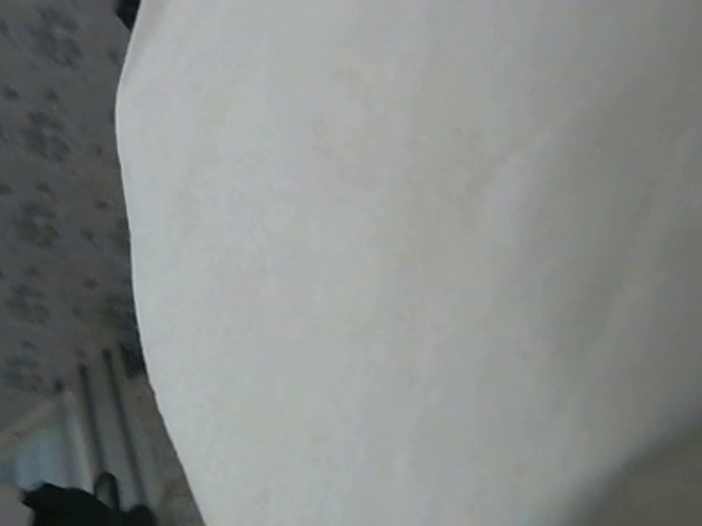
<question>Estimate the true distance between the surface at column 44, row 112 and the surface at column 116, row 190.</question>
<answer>9.7 cm.</answer>
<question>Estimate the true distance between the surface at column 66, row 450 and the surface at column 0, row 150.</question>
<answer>28.4 cm.</answer>
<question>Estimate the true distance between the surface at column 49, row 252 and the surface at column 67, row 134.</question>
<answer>12.0 cm.</answer>
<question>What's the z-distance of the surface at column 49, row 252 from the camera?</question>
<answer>66.1 cm.</answer>
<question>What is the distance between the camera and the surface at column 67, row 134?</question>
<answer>61.1 cm.</answer>
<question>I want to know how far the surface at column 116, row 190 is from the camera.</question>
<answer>65.7 cm.</answer>
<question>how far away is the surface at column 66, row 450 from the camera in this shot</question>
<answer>66.3 cm.</answer>
